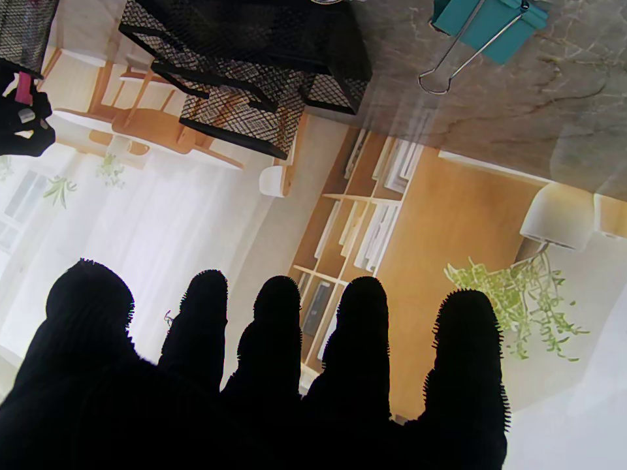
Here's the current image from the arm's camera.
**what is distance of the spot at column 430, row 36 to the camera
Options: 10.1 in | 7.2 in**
10.1 in

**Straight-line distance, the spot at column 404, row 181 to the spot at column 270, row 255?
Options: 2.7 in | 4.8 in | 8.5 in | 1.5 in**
8.5 in

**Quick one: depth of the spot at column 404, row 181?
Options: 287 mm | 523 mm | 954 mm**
523 mm

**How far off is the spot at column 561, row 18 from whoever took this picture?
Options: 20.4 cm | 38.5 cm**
20.4 cm

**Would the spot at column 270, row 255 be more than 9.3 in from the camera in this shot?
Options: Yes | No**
Yes

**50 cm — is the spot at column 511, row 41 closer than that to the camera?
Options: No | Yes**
Yes

